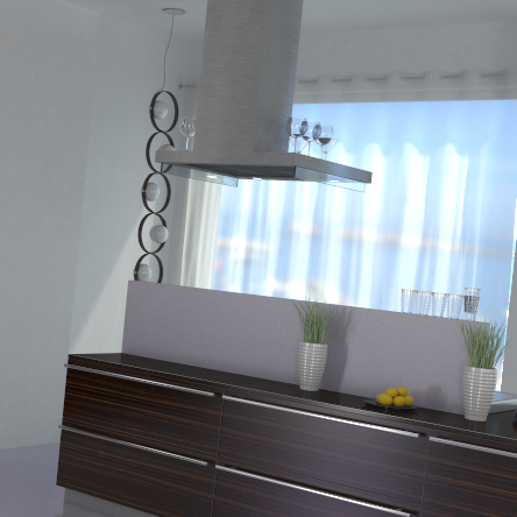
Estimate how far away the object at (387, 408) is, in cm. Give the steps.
Opposite edges: (364, 404), (414, 411)
Physical span ≈ 24.1 cm
Span in pixels = √((414 - 364)² + (411 - 404)²) = 50 px
Focal length ≈ 1030 px
Depth = focal length · physical span / span in pixels = 1030 · 24.1 / 50 = 496.5 cm
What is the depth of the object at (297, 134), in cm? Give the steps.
Opposite edges: (293, 117), (297, 153)
Physical span ≈ 20.3 cm
Span in pixels = √((297 - 293)² + (153 - 117)²) = 36 px
Depth = focal length · physical span / span in pixels = 1030 · 20.3 / 36 = 580.8 cm
